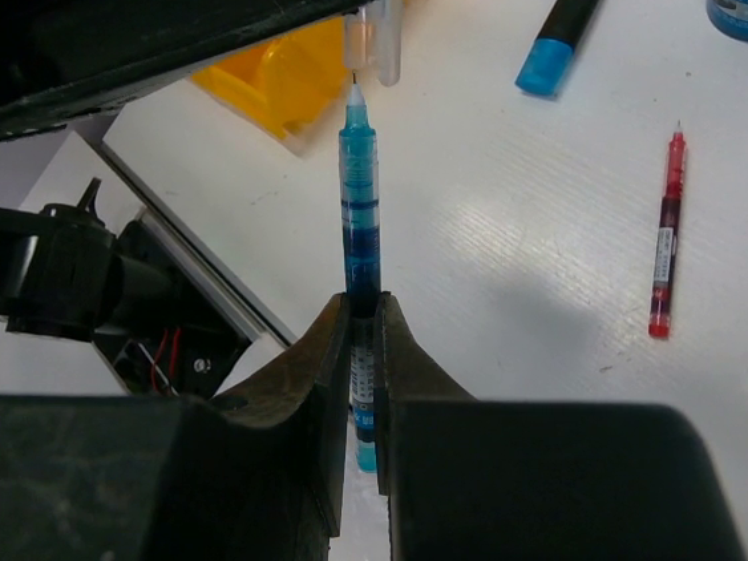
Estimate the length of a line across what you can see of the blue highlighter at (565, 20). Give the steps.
Real size ≈ 2.5 cm
Edge pixels: (550, 13), (585, 30)
Size in pixels = √((585 - 550)² + (30 - 13)²) = 39 px
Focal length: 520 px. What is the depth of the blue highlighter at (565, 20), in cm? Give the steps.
Distance from the camera = focal length · real size / size in pixels = 520 · 2.5 / 39 = 33.3 cm
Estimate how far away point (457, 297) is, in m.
0.331
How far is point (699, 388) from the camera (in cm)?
25.6
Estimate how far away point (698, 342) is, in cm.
26.2
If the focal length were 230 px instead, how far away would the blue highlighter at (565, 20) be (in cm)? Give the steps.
Distance from the camera = focal length · real size / size in pixels = 230 · 2.5 / 39 = 14.7 cm
